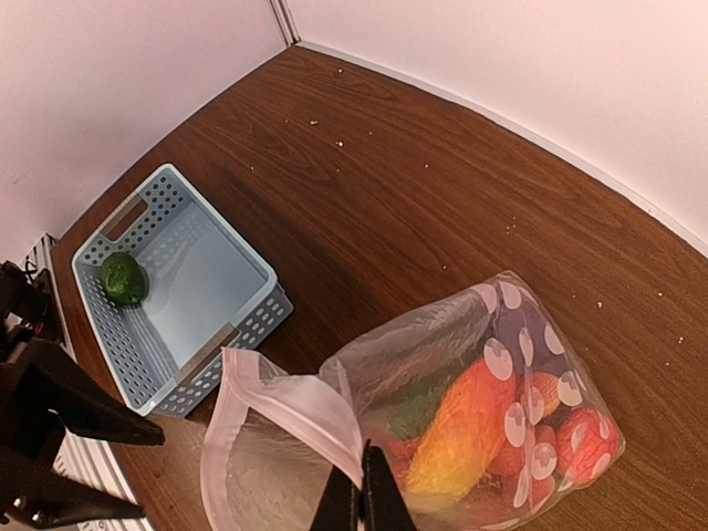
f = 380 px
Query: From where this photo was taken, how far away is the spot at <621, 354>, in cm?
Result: 31.7 cm
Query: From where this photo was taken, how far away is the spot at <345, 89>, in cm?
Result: 60.8 cm
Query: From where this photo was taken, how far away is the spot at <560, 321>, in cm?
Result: 35.0 cm
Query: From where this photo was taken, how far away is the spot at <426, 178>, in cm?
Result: 47.4 cm
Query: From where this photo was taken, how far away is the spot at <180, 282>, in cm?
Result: 47.0 cm
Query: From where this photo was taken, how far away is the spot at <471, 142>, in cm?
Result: 49.0 cm
